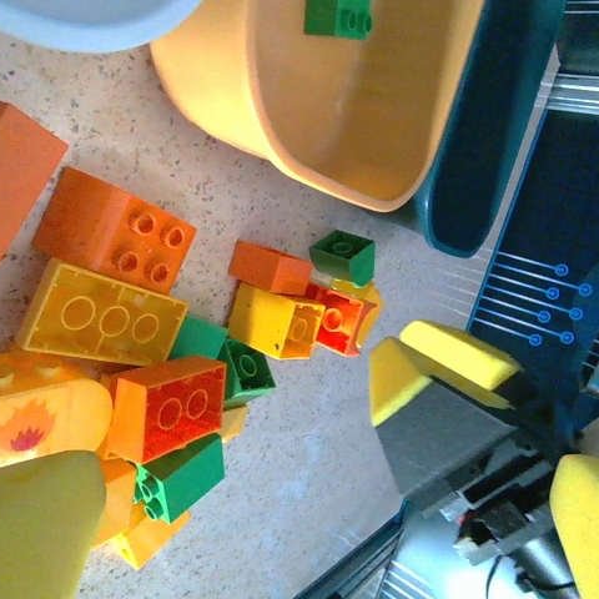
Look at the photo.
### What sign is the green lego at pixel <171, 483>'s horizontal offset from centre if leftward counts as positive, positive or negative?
Positive.

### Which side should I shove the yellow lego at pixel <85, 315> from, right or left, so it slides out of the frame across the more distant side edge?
Left.

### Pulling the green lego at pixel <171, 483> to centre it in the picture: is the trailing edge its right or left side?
Left.

